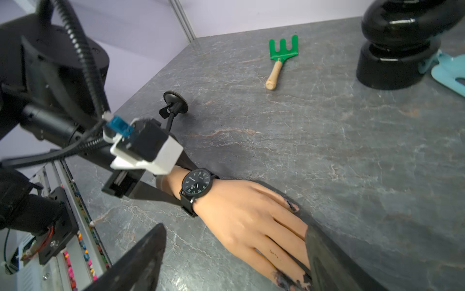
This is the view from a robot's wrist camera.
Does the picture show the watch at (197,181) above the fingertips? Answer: Yes.
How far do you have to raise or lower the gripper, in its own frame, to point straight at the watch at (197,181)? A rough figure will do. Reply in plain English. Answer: The gripper should go 0.06 m down.
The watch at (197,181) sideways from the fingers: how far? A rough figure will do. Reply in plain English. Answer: It comes to 0.05 m left.
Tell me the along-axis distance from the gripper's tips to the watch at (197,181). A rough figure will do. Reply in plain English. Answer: Approx. 0.11 m.
